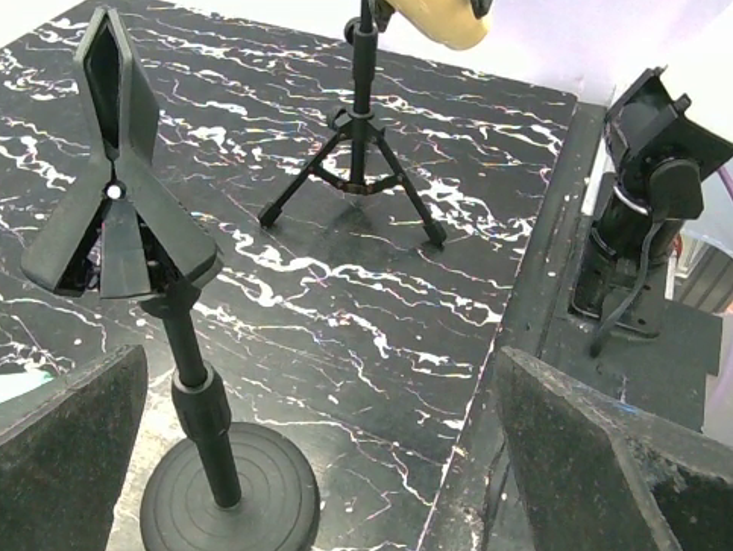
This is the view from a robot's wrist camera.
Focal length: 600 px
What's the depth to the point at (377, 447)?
400 millimetres
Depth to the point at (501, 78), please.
744 millimetres
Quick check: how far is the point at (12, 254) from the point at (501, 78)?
578 millimetres
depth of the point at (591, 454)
99 millimetres
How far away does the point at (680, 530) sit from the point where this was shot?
75 millimetres
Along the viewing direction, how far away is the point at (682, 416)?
432 millimetres
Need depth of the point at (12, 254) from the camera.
499 millimetres
